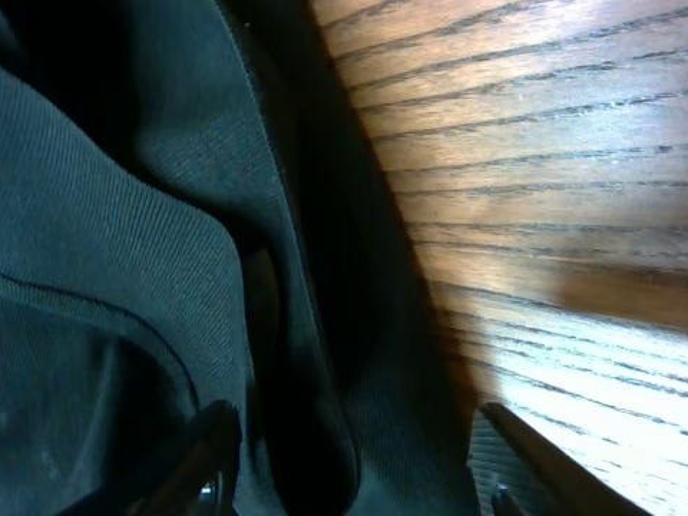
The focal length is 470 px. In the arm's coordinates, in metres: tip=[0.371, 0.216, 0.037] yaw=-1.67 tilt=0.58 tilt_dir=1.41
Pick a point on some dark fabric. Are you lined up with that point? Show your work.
Dark fabric: pixel (131, 134)
Going straight down, the gripper lands at: (445, 327)
Gap right in the picture ≈ -0.107 m
Gap up in the picture ≈ 0.048 m
Picture right, in the arm's axes = (cos(yaw), sin(yaw)) = (cos(-1.67), sin(-1.67)) = (-0.099, -0.995)
Picture up, in the arm's axes = (-sin(yaw), cos(yaw)) = (0.995, -0.099)
Move = gap right × picture right + gap up × picture up = -0.107 × (-0.099, -0.995) + 0.048 × (0.995, -0.099) = (0.058, 0.102) m
Target = tip + move = (0.371, 0.216) + (0.058, 0.102) = (0.429, 0.318) m
Length of the move = √(0.058² + 0.102²) = 0.117 m
Lined up (within 0.02 m)? 0.117 ≥ 0.02, so no
